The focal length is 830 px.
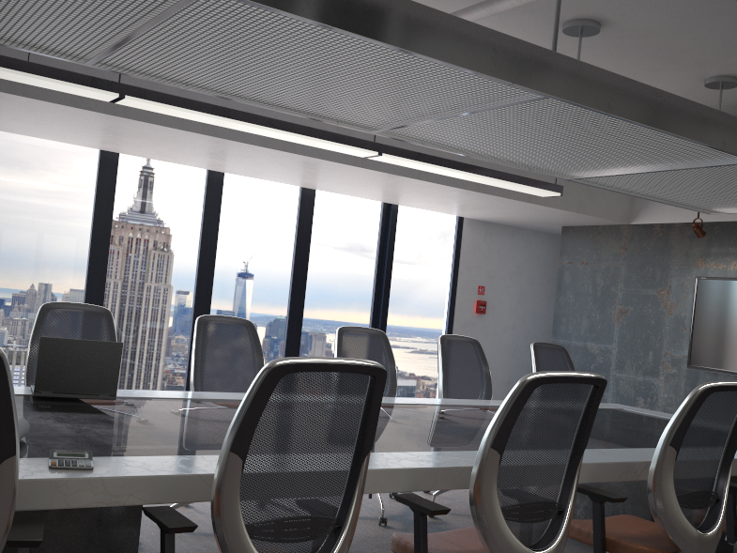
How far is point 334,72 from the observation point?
12.0 feet

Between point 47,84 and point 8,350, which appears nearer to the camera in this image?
point 47,84

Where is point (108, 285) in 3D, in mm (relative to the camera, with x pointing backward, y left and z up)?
(-8148, 2579, -93)

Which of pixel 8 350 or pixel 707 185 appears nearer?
pixel 707 185

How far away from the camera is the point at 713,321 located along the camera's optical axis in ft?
28.0

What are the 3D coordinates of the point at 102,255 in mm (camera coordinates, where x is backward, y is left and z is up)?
(-8093, 2616, 204)

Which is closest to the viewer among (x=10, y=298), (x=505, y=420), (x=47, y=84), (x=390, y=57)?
(x=505, y=420)

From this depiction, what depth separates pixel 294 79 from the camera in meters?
3.83

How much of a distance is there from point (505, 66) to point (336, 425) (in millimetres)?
1817

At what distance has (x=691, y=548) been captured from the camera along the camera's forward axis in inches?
131

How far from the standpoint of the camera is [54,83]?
492cm

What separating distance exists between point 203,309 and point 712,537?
6.21 m

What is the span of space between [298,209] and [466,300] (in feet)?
8.78

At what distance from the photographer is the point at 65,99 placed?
597 centimetres

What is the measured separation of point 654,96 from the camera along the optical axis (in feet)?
13.3

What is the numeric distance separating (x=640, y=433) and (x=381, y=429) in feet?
5.79

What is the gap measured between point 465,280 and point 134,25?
25.7 ft

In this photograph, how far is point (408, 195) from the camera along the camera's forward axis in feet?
29.6

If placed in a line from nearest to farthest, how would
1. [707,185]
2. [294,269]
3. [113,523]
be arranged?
[113,523] → [707,185] → [294,269]

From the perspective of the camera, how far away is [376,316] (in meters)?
10.0

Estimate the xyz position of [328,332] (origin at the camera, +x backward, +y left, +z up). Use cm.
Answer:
(-965, 47, -66)

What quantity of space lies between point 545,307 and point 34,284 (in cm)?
678

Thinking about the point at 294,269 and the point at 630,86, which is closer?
the point at 630,86
